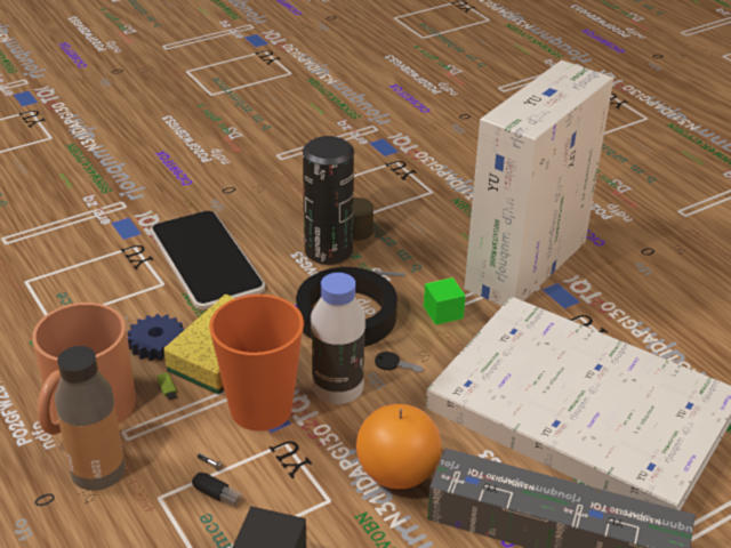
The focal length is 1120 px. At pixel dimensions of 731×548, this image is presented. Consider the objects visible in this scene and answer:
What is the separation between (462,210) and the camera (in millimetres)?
1289

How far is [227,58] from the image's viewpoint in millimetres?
1577

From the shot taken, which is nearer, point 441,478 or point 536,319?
point 441,478

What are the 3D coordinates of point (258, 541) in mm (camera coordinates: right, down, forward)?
(-81, 204, 852)

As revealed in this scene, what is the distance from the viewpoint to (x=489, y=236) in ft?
3.658

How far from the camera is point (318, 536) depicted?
3.001ft

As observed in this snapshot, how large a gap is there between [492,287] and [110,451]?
42.7 centimetres

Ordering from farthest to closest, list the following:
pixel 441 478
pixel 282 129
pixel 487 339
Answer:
1. pixel 282 129
2. pixel 487 339
3. pixel 441 478

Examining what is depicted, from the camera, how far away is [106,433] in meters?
0.918

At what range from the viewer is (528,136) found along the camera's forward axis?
3.361 feet

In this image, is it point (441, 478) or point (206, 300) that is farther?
point (206, 300)

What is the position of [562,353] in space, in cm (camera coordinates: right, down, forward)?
(18.7, 7.5, 106.1)

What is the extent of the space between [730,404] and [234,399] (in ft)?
1.463

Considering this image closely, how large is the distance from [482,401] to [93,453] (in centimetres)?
34.3

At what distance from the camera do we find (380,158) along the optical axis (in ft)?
4.515

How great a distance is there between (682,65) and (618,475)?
83.0 centimetres

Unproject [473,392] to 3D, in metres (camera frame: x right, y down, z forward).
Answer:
(0.098, 0.108, 1.017)

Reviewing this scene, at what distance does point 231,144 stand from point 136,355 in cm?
39.8

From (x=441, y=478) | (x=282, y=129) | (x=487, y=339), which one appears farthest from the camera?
(x=282, y=129)

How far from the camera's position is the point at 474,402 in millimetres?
1006

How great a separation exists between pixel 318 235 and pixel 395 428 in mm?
314

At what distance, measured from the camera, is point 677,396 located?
1.017 m
